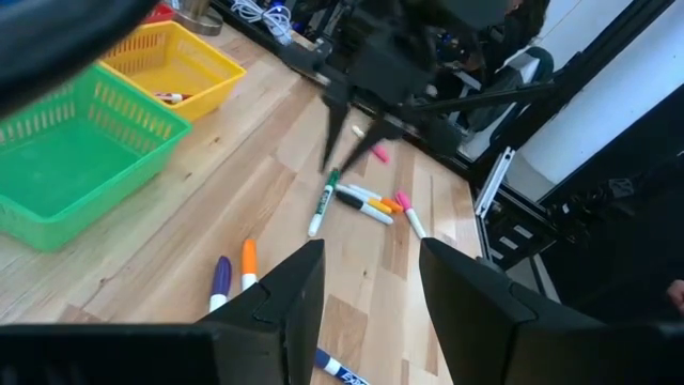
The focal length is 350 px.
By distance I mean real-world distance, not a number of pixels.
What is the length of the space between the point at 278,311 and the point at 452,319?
0.04m

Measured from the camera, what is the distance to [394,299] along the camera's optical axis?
1.268 ft

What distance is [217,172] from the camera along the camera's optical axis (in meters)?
0.38

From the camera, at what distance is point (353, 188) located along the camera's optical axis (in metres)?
0.48

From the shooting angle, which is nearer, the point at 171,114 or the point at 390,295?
the point at 171,114

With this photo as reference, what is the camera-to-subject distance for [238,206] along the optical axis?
1.183 feet

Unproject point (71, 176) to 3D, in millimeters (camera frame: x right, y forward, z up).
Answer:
(-227, 285, 16)

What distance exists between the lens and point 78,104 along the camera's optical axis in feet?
1.04

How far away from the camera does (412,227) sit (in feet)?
1.66

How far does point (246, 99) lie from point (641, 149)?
291.8 centimetres

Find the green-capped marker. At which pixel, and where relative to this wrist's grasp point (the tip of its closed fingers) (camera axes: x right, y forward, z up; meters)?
[324, 201], offset (-0.034, 0.315, 0.012)

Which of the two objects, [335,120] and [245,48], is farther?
[245,48]

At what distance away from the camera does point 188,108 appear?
358 mm

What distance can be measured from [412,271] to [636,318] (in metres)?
2.15

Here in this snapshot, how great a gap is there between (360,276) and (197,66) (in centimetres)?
33.7

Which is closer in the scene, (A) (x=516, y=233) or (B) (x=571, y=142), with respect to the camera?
(A) (x=516, y=233)

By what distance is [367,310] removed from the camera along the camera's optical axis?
35.5 centimetres

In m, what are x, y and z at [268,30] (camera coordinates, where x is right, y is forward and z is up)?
(-0.149, 0.680, 0.326)
